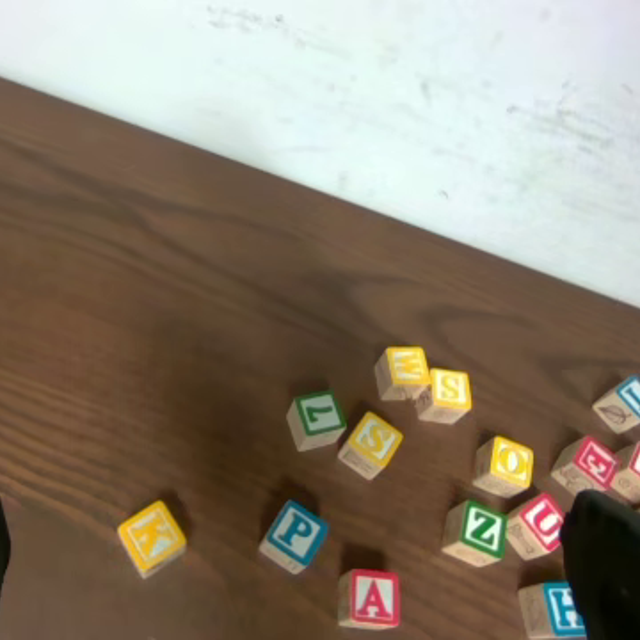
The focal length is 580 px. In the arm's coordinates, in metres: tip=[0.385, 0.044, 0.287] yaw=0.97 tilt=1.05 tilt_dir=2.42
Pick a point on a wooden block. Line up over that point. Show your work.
Wooden block: at (370, 447)
Spot straight below the gripper: below the image
Gap right in the image ≈ 0.115 m
Gap up in the image ≈ 0.120 m
Image right, in the arm's axes = (cos(yaw), sin(yaw)) = (cos(0.97), sin(0.97)) = (0.565, 0.825)
Image up, in the arm's axes = (-sin(yaw), cos(yaw)) = (-0.825, 0.565)
Move = gap right * image right + gap up * image up = 0.115 * (0.565, 0.825) + 0.120 * (-0.825, 0.565) = (-0.034, 0.163) m
New position = tip + move = (0.385, 0.044) + (-0.034, 0.163) = (0.351, 0.207) m
Distance to move = sqrt((-0.034)^2 + 0.163^2) = 0.167 m
Lined up to begin with (within 0.02 m)? 0.167 >= 0.02, so no
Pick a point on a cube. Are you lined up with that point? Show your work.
Cube: at (315, 416)
Spot straight below the gripper: below the image
Gap right in the image ≈ 0.077 m
Gap up in the image ≈ 0.139 m
Image right, in the arm's axes = (cos(yaw), sin(yaw)) = (cos(0.97), sin(0.97)) = (0.565, 0.825)
Image up, in the arm's axes = (-sin(yaw), cos(yaw)) = (-0.825, 0.565)
Move = gap right * image right + gap up * image up = 0.077 * (0.565, 0.825) + 0.139 * (-0.825, 0.565) = (-0.071, 0.142) m
New position = tip + move = (0.385, 0.044) + (-0.071, 0.142) = (0.314, 0.186) m
Distance to move = sqrt((-0.071)^2 + 0.142^2) = 0.159 m
Lined up (within 0.02 m)? 0.159 >= 0.02, so no
